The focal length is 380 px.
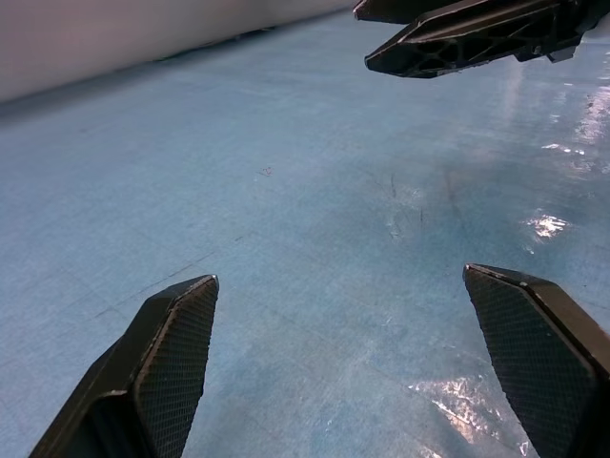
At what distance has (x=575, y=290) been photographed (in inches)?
6.62

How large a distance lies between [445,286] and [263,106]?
284mm

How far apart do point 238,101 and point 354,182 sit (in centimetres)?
21.1

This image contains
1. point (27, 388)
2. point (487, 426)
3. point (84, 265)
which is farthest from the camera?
point (84, 265)

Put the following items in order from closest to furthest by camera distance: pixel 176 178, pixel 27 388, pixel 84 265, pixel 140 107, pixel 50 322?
pixel 27 388
pixel 50 322
pixel 84 265
pixel 176 178
pixel 140 107

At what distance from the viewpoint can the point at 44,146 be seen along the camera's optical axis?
35.1 cm

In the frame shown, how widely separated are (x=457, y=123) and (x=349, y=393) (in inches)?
10.58

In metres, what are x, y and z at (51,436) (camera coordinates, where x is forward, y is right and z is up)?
(0.056, -0.038, -0.030)

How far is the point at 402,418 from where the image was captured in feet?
0.420

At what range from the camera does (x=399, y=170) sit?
10.43 inches

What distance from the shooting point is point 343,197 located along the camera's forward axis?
0.241 meters

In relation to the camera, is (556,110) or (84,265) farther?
(556,110)

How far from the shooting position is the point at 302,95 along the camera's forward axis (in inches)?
15.80

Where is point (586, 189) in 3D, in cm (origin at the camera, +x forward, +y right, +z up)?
(23.3, 17.6, 2.9)

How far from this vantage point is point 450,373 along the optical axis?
0.140 m

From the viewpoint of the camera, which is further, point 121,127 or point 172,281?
point 121,127

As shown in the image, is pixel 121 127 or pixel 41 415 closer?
pixel 41 415

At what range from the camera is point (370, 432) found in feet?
0.410

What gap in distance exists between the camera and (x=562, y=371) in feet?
0.216

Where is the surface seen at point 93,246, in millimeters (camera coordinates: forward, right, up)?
(220, -125, -7)

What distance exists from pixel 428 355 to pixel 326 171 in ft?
0.523

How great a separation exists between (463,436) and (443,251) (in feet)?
0.306
